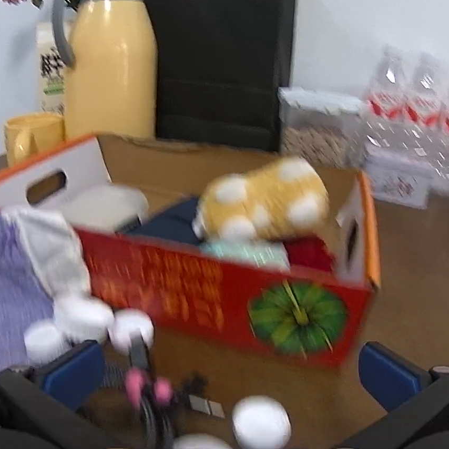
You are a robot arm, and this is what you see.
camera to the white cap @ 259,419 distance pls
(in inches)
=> roughly 7.7 inches
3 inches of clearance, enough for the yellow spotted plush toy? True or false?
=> true
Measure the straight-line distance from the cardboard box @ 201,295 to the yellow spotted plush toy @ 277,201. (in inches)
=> roughly 3.7 inches
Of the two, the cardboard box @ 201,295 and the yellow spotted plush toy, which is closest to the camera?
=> the cardboard box
